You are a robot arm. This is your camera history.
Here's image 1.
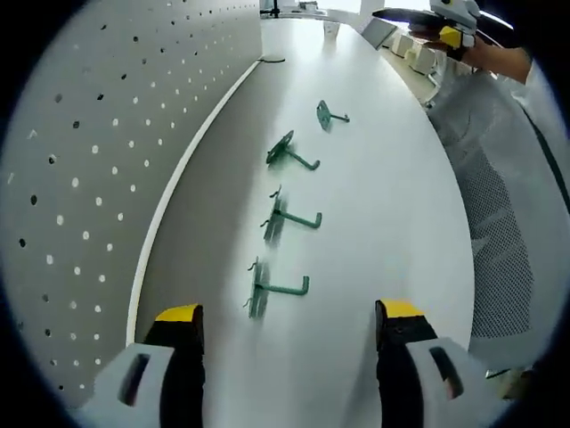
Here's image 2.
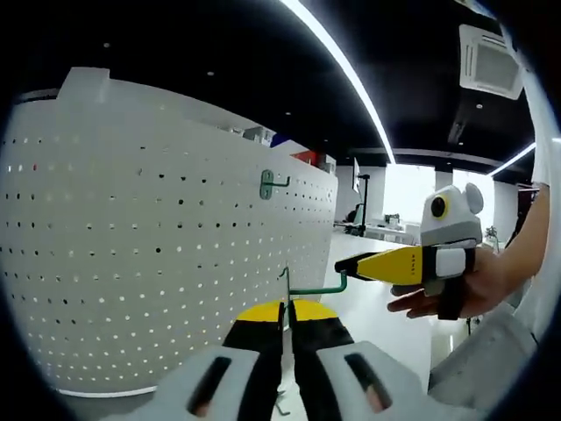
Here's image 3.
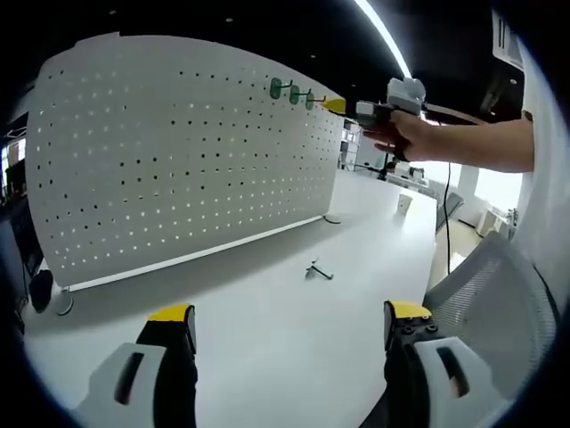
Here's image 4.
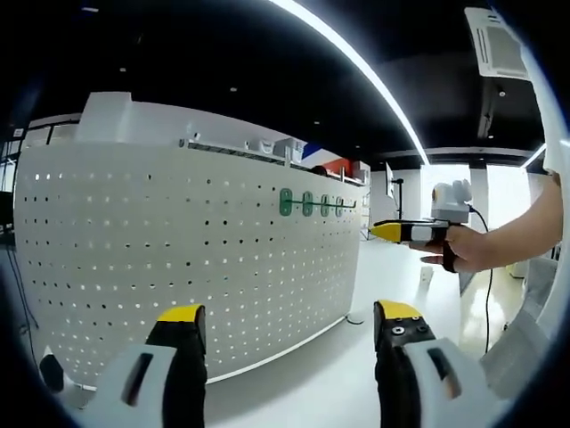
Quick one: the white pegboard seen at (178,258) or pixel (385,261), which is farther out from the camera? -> pixel (385,261)
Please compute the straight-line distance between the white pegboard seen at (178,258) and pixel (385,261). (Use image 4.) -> 1205 millimeters
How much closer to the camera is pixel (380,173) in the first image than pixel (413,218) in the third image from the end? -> 3914 millimeters
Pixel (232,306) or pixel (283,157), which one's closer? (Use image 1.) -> pixel (232,306)
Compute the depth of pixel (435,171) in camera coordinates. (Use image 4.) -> 4050 millimeters
